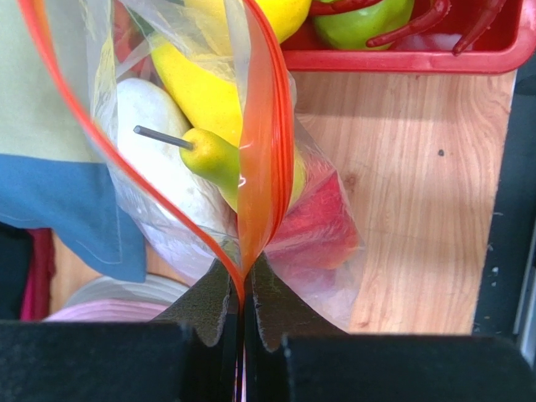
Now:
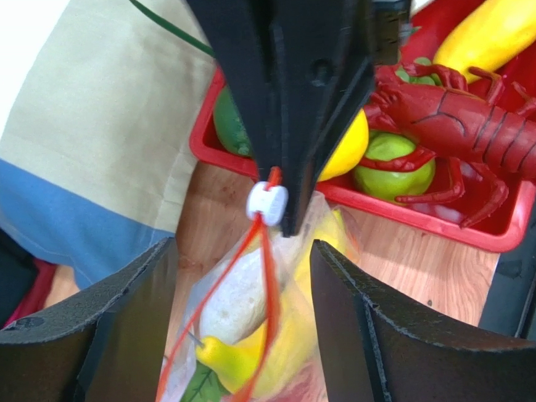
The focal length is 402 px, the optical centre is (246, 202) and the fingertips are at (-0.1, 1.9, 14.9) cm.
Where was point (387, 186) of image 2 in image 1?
[356, 30]
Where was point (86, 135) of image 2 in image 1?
out of view
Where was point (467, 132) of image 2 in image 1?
out of view
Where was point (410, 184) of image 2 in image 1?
[384, 18]
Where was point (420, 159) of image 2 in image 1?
out of view
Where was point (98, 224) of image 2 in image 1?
[50, 179]
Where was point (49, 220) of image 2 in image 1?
out of view
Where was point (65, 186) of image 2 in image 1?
out of view
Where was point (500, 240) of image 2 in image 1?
[508, 55]
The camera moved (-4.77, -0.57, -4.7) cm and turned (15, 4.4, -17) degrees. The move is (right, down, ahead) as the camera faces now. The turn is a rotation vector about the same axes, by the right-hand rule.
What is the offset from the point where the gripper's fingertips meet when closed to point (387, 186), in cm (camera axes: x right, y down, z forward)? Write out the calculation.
Same point in image 1: (356, 30)
Lens distortion: small
Without the rotation = (356, 30) rotated by (-15, -4.4, 17) degrees = (345, 176)
Parallax in x = 345 - 387 = -42 px
Pixels from centre = 345 - 246 = 99 px
Depth = (focal length * move right - pixels from centre * move ahead) / parallax = (402 * (-4.77) - 99 * (-4.7)) / (-42) = (-1917.54 - (-465.3)) / (-42) = -1452.24 / (-42) = 34.6 cm
Right of the camera = (x - centre x) * depth / focal length = (387 - 246) * 34.6 / 402 = 12.1 cm
Down from the camera = (y - centre y) * depth / focal length = (186 - 202) * 34.6 / 402 = -1.4 cm
From the fingertips = (right, down, depth) - fingertips = (12.1, -1.4, 34.6) - (-0.1, 1.9, 14.9) = (12.2, -3.3, 19.7) cm
Between the fingers? no
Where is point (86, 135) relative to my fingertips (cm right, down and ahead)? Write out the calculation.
Same point in image 1: out of view, so can't triangulate
Estimated depth ≈ 33.5 cm
Right of the camera = (x - centre x) * depth / focal length = (86 - 246) * 33.5 / 402 = -13.3 cm
Down from the camera = (y - centre y) * depth / focal length = (135 - 202) * 33.5 / 402 = -5.6 cm
From the fingertips = (right, down, depth) - fingertips = (-13.3, -5.6, 33.5) - (-0.1, 1.9, 14.9) = (-13.2, -7.5, 18.6) cm
Between the fingers? no
